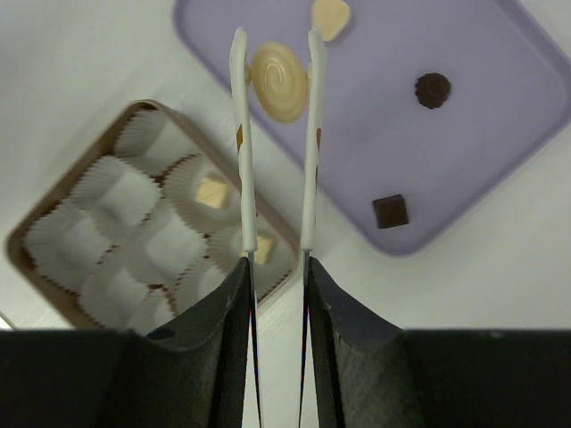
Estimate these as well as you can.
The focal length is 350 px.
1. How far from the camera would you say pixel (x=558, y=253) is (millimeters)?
311 millimeters
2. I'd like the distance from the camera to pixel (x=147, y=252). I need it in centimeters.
32.6 centimeters
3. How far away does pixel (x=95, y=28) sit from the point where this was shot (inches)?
12.4 inches
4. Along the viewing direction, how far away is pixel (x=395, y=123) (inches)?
12.1 inches
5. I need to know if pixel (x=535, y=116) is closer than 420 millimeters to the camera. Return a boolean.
true
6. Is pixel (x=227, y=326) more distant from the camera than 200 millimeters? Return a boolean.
false
